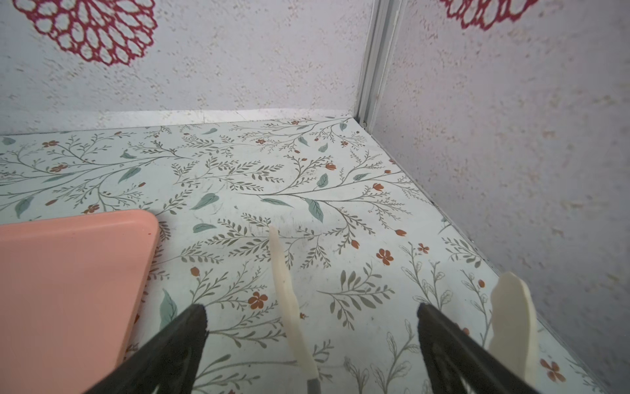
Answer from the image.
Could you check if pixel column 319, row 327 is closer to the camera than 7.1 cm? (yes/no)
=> no
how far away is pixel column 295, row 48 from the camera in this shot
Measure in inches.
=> It's roughly 16.3 in from the lens.
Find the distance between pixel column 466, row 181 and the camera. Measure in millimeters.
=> It's 308 mm away.
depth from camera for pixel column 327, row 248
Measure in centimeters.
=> 22.6 cm.
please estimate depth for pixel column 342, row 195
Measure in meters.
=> 0.287 m or so.
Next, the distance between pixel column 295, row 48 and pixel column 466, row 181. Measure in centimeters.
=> approx 35.9 cm
